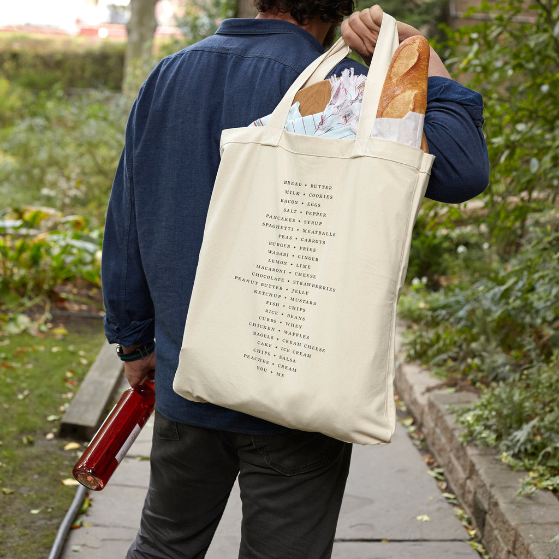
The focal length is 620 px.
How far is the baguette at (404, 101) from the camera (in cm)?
116.1
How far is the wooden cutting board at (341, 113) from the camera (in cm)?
121.0
